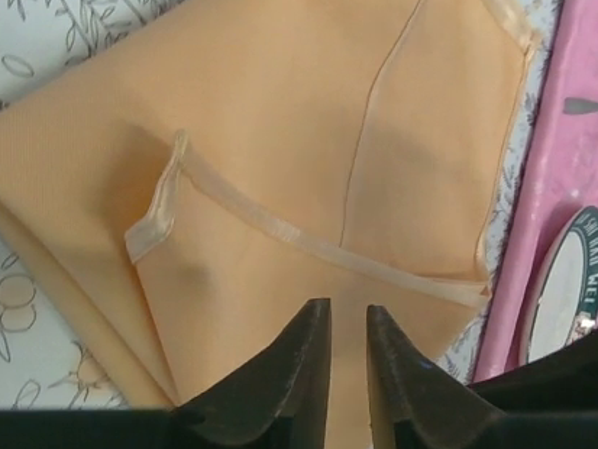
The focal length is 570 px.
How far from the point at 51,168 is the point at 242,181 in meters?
0.07

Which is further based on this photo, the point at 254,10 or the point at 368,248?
the point at 368,248

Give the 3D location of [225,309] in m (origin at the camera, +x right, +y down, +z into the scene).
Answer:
(-0.028, 0.033, 0.223)

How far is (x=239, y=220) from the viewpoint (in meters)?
0.22

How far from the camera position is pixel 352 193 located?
0.27 meters

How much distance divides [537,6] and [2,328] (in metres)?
0.38

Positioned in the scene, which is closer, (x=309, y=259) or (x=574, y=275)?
(x=309, y=259)

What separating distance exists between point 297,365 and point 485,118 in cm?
29.2

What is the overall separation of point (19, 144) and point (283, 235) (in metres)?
0.11

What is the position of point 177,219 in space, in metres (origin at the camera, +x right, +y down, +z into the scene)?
(-0.041, -0.002, 0.197)

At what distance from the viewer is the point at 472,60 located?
12.80 inches

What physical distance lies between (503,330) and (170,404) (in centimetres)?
28.6

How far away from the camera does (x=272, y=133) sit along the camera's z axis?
0.22 m

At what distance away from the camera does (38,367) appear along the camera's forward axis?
0.17m

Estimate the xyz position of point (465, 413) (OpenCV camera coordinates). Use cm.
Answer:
(2.3, 2.6, 7.4)

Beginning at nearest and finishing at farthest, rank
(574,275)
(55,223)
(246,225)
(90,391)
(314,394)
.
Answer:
(314,394), (55,223), (90,391), (246,225), (574,275)

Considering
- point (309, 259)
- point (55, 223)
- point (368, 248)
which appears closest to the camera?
point (55, 223)

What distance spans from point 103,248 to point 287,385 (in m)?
0.11

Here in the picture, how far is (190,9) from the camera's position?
183 millimetres

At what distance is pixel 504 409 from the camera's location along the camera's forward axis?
222 mm

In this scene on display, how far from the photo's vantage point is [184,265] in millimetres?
203

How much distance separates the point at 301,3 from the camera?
220 millimetres

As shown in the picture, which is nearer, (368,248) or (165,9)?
(165,9)
